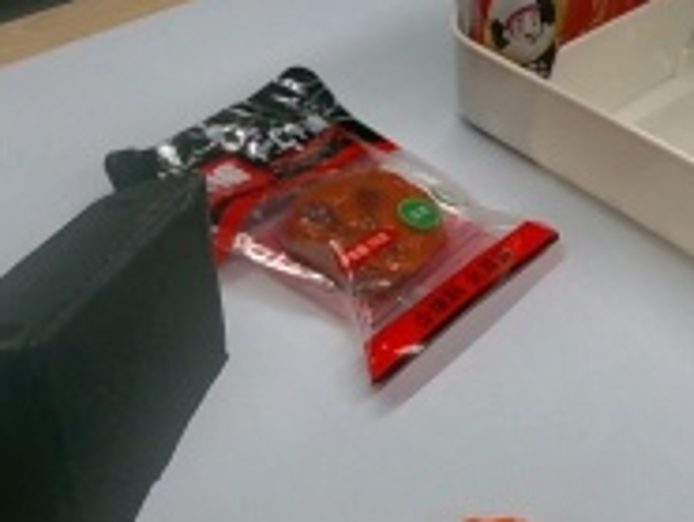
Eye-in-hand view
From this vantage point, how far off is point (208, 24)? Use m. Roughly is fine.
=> 0.47 m.
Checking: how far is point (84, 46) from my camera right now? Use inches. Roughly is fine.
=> 18 in.
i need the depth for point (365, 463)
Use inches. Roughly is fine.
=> 10 in.
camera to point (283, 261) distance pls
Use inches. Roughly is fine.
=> 12 in.
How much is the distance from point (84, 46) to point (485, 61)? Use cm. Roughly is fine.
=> 22 cm.
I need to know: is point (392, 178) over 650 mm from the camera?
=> No.
